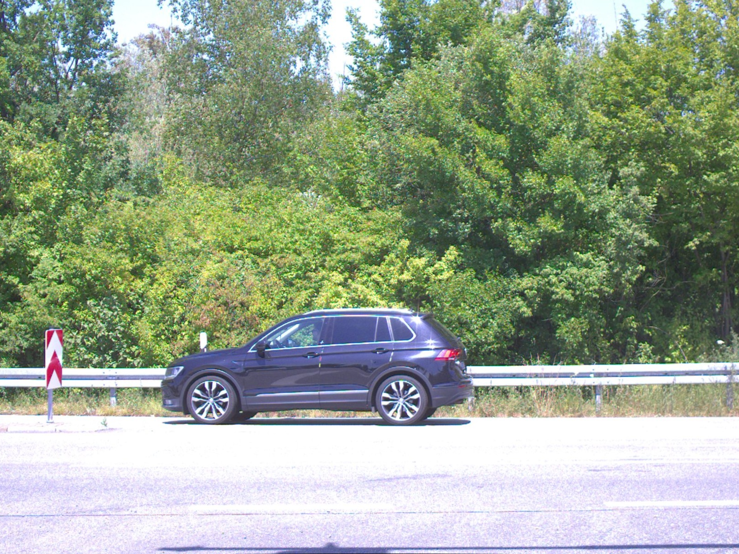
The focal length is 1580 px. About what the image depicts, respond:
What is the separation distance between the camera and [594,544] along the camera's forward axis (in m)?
9.31

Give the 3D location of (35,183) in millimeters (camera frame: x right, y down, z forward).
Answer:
(-6515, -1814, 30823)

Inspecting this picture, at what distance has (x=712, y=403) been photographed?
966 inches

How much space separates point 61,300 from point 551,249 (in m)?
8.79

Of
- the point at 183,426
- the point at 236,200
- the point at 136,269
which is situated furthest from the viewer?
the point at 236,200

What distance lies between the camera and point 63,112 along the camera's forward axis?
108 feet

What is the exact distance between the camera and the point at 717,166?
1082 inches

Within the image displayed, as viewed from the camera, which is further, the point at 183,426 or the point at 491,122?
the point at 491,122

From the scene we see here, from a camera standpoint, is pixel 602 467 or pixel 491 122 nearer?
pixel 602 467

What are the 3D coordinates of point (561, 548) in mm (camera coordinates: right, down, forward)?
(1108, 1559, 9150)

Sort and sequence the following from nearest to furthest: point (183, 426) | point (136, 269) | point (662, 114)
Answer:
point (183, 426) < point (662, 114) < point (136, 269)

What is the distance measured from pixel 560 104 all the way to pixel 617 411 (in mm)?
5431

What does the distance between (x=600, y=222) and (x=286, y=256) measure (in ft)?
18.9

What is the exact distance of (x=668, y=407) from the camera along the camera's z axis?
24.5 metres

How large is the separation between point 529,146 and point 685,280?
4.81 metres

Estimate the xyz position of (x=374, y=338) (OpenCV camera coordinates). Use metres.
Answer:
(0.07, 0.85, 22.28)

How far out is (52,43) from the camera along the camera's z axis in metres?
36.0

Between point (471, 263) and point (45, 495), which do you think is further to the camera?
point (471, 263)

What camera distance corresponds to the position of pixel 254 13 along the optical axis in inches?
1448

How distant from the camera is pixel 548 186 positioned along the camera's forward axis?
85.9 feet

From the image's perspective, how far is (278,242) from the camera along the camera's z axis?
30.6 metres

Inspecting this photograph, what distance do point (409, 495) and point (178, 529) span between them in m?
2.48

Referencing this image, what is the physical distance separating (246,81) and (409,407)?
57.2 feet
